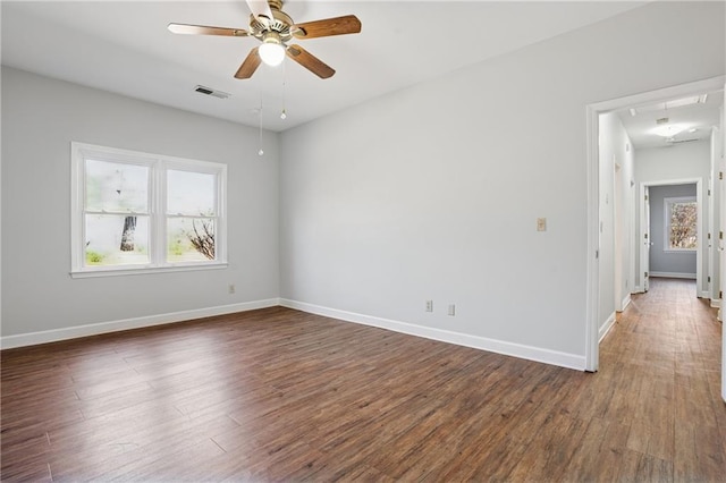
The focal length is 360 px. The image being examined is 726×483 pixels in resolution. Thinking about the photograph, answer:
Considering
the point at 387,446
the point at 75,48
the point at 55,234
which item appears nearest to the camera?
the point at 387,446

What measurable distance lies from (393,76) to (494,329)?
292 centimetres

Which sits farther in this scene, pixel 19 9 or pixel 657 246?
pixel 657 246

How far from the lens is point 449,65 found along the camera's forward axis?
374 cm

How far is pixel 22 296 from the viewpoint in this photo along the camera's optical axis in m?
3.82

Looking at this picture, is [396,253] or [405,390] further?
[396,253]

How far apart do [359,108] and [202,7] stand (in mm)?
2379

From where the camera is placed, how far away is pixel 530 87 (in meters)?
3.37

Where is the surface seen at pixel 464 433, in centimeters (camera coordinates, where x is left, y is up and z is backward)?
(-60, -113, -211)

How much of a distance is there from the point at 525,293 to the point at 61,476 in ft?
11.5

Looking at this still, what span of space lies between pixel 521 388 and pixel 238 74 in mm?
3559

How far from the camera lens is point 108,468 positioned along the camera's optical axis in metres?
1.79

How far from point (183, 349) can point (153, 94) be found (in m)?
3.15

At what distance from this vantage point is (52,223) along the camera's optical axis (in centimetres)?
404

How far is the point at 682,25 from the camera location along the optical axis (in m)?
2.62

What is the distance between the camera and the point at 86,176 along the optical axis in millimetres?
4332

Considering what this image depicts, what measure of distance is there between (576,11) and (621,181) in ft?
11.8

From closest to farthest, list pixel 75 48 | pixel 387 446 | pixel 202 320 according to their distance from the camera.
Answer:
pixel 387 446, pixel 75 48, pixel 202 320

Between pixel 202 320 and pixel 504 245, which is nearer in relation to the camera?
pixel 504 245

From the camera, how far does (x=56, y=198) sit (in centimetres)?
405

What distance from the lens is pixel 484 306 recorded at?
368 cm

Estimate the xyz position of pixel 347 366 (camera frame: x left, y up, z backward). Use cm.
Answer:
(14, -113, -323)

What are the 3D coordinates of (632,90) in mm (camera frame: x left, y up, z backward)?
(-2138, 1202, -2844)
